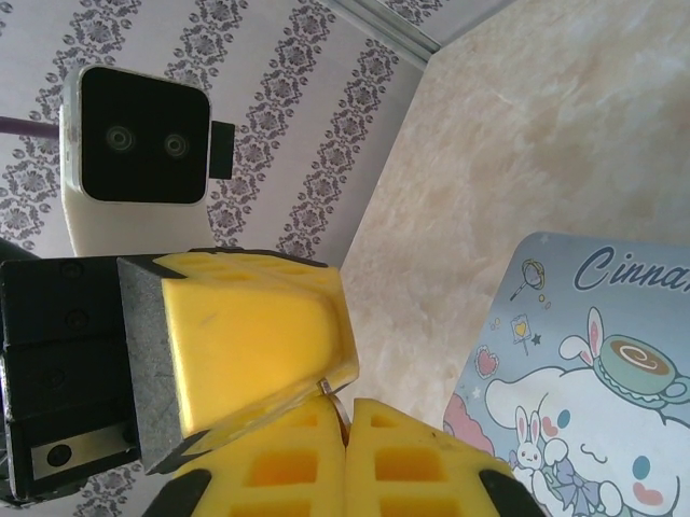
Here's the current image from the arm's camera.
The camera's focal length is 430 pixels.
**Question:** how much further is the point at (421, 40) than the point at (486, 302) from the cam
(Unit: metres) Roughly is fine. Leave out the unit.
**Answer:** 0.38

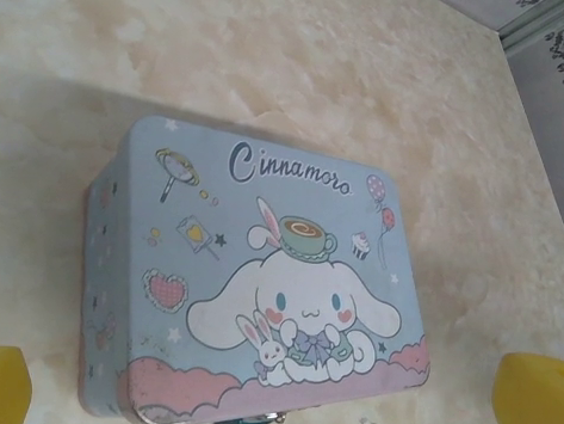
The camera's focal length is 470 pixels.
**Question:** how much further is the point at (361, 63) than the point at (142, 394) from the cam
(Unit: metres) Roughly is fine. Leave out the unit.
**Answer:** 0.30

